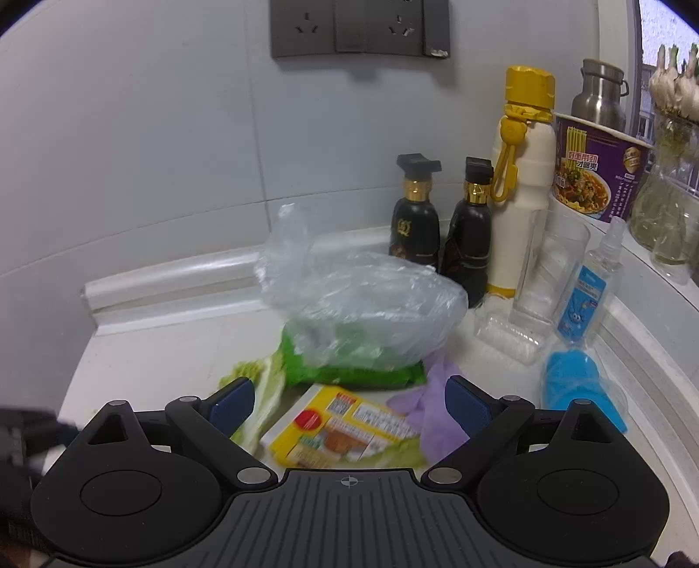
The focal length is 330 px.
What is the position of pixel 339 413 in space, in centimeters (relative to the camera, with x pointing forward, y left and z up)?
(21.4, 0.8, -7.3)

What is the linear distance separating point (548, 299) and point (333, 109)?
11.24 inches

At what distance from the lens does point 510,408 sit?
0.269 ft

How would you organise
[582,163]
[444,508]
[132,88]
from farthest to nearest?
[582,163], [132,88], [444,508]

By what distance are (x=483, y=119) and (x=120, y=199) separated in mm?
396

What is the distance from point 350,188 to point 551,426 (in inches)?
11.74

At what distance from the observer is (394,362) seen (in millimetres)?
226

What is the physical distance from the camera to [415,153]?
310 mm

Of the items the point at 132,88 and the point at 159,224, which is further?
the point at 159,224

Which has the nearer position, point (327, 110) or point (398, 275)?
point (398, 275)

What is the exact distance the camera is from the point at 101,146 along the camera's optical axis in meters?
0.226

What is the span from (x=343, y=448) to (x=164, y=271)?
0.268 m

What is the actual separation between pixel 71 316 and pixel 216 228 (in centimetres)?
25.1

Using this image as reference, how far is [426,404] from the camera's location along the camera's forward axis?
0.205 metres

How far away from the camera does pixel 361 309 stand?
212mm

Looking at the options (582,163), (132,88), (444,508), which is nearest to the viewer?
(444,508)

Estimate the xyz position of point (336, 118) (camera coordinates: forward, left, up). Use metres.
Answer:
(0.275, 0.014, 0.176)

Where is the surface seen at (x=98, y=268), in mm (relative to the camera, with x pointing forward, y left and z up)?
(297, 296, 43)

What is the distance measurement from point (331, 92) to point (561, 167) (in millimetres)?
260

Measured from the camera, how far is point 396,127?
0.291 metres

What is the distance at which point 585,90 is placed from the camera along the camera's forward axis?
0.788 feet

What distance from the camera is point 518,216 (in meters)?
0.284

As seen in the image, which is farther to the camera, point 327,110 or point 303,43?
point 327,110
